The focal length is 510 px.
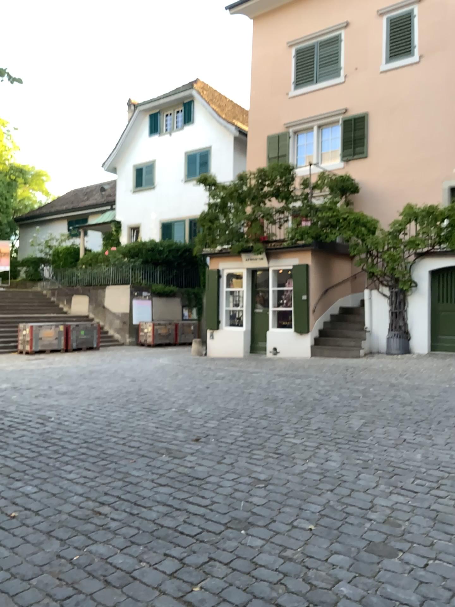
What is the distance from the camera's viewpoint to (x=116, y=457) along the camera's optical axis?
14.5ft

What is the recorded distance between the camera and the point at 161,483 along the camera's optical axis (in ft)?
12.5

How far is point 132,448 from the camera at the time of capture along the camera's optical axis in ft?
15.4

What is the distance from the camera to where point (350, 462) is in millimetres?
4266

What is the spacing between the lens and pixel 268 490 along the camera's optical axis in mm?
3656

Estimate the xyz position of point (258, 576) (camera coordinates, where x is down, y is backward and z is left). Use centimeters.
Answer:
(139, -253, -16)

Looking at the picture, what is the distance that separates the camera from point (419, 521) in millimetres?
3156

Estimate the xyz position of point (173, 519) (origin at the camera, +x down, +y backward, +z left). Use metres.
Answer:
(1.40, -3.19, 0.34)

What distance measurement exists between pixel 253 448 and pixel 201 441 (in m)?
0.55

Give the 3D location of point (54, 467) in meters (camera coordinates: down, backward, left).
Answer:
(1.41, -4.21, 1.43)

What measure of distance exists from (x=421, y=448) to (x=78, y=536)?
3.11m

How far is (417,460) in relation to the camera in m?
4.29

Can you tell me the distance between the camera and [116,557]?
2.73m

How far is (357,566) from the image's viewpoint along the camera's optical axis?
263 centimetres
